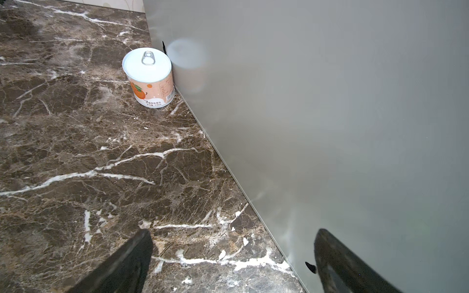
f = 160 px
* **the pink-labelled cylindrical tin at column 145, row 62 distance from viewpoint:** 27.8 centimeters
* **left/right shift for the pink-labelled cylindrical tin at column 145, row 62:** left by 14.3 centimeters
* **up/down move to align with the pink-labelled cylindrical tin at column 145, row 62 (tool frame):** up by 8.3 centimeters
